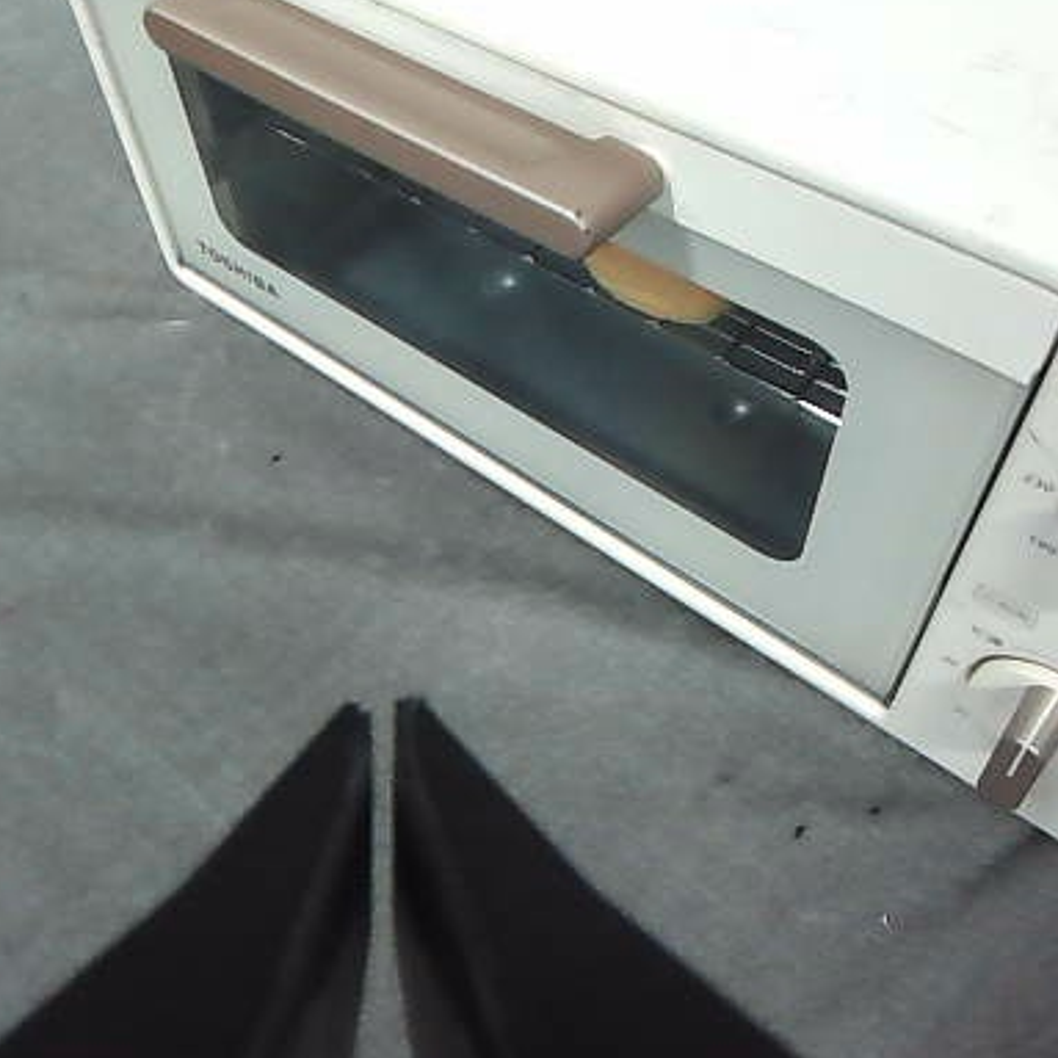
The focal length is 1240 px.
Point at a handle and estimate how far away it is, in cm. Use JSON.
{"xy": [559, 186], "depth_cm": 24.9}
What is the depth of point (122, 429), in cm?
48.2
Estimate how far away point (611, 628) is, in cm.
40.4
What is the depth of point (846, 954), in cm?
33.8
